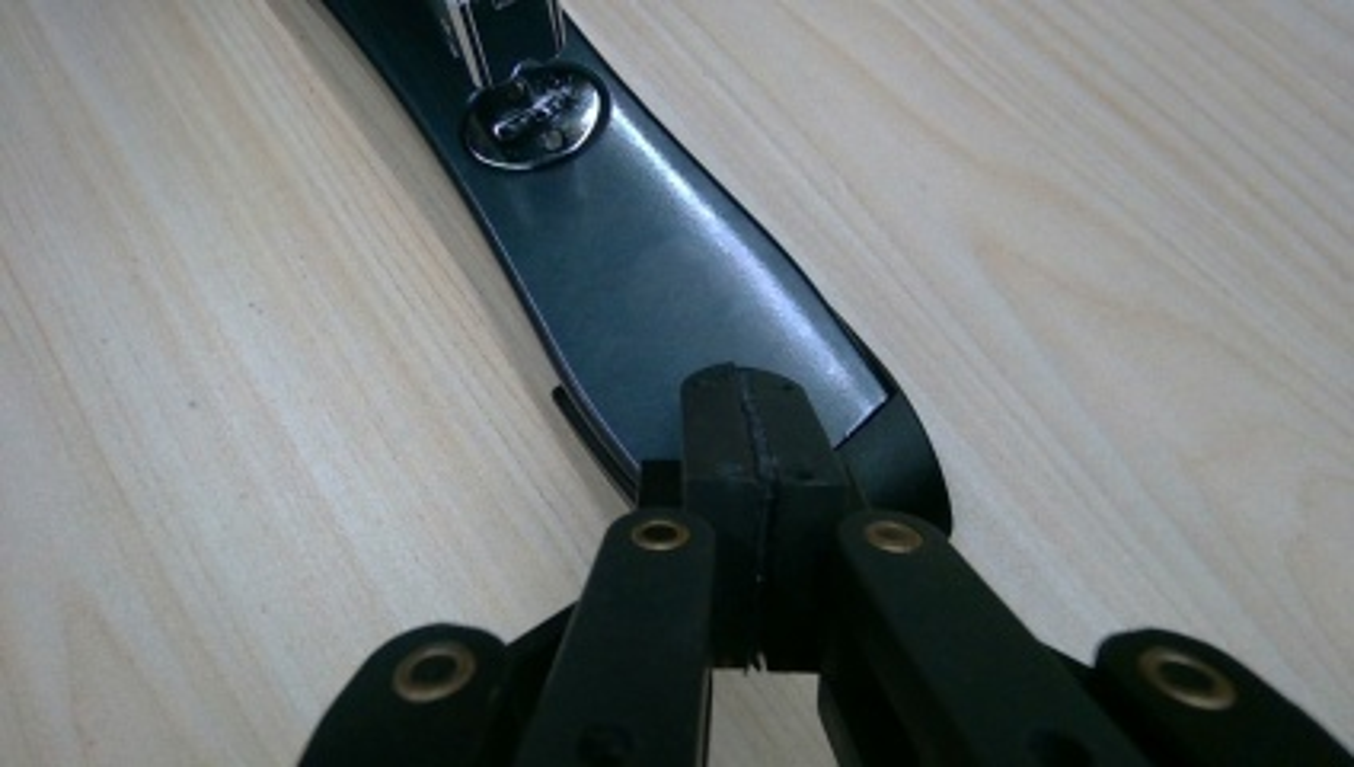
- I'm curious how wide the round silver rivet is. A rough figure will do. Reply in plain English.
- A grasp on the round silver rivet requires a jaw opening of about 3 cm.
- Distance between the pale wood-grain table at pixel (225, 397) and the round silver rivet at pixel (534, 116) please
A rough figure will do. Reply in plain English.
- A straight line from the pale wood-grain table to the round silver rivet would be 8 cm long.
